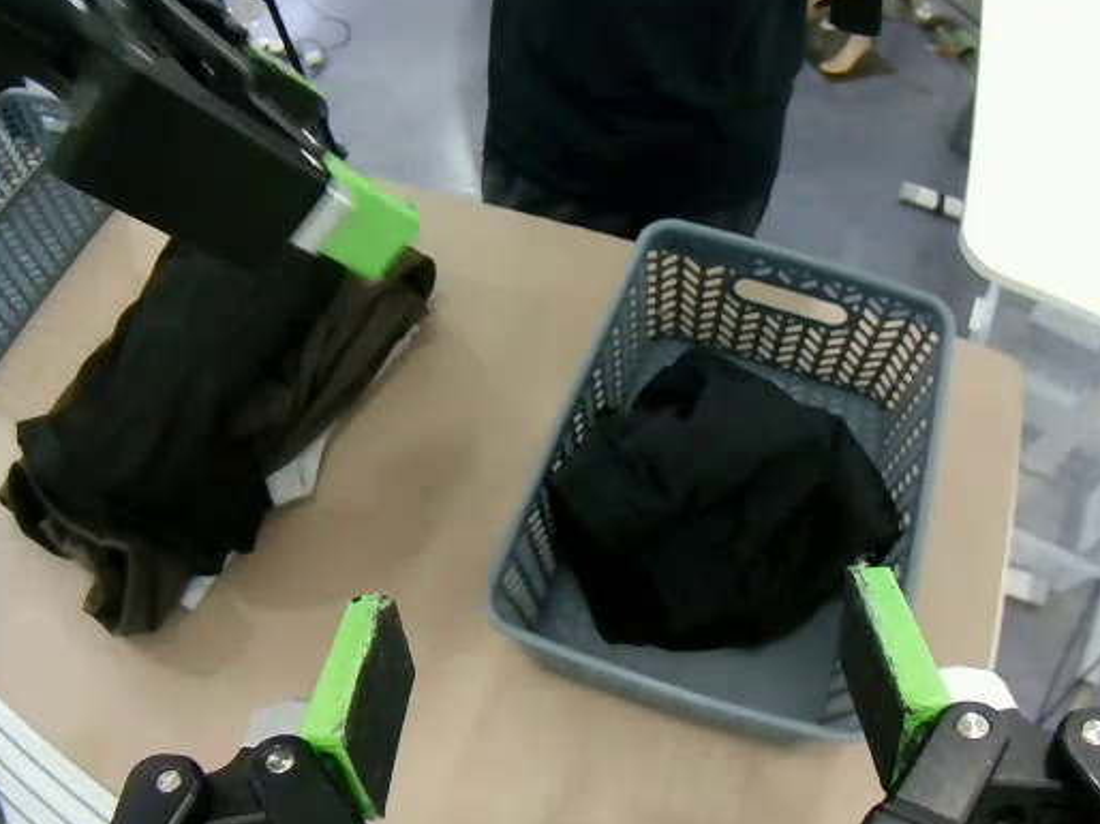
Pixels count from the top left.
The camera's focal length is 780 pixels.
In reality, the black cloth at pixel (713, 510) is twenty centimetres wide.
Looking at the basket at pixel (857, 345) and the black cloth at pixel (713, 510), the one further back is the basket.
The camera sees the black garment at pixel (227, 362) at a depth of forty-seven centimetres.
